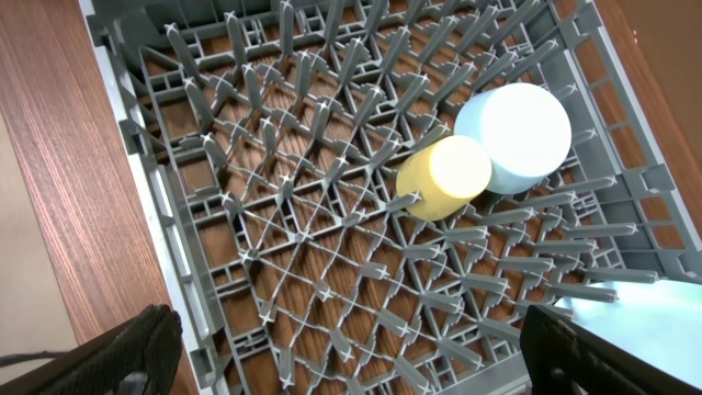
Out of the overturned light blue bowl located at 521,134 and the yellow cup, which is farther from where the gripper's fingertips are?
Answer: overturned light blue bowl
Toward the overturned light blue bowl located at 521,134 in the image: is the pale plate located at 653,313 moved up or down?
Answer: up
If the gripper heads right from where it is now, is it moving toward the pale plate located at 653,313?
Answer: yes
